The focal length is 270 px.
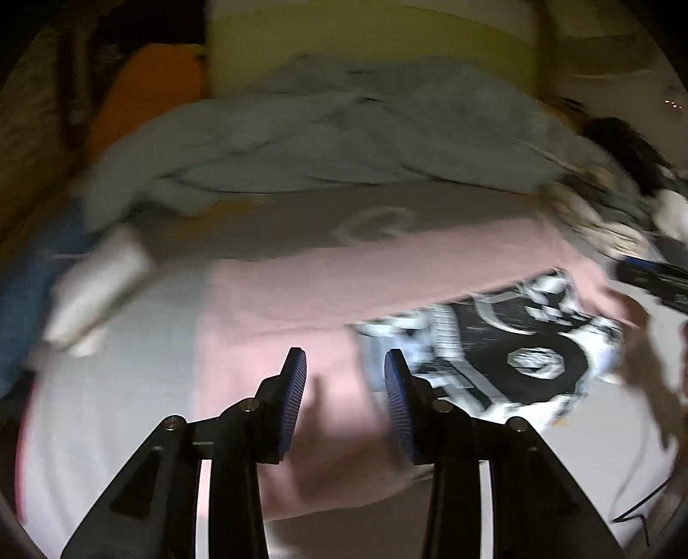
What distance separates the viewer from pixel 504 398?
0.15 m

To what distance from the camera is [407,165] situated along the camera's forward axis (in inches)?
17.75

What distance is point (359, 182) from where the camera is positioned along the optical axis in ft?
1.50

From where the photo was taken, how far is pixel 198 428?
69 millimetres

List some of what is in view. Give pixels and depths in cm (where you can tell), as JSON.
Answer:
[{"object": "rolled white cloth", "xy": [95, 293]}, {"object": "crumpled grey-blue blanket", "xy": [344, 133], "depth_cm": 45.2}, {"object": "pink T-shirt", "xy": [327, 297], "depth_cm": 24.8}]

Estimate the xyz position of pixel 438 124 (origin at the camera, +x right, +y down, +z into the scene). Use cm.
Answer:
(20.7, -34.8, 45.7)

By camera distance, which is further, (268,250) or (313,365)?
(268,250)

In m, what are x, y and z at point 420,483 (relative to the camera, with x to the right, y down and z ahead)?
(0.049, 0.120, 0.124)

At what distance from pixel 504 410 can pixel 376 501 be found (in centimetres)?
10.7

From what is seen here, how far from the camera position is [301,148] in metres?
0.46

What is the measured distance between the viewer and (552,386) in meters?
0.15

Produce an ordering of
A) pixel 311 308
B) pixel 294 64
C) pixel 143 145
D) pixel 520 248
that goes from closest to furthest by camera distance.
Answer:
pixel 311 308
pixel 520 248
pixel 143 145
pixel 294 64

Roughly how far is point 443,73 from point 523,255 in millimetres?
693

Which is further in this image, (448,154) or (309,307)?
(448,154)

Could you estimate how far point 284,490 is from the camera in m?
0.12

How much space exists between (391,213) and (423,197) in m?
0.08

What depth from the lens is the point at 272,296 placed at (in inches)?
9.89

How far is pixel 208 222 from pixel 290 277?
0.22 meters
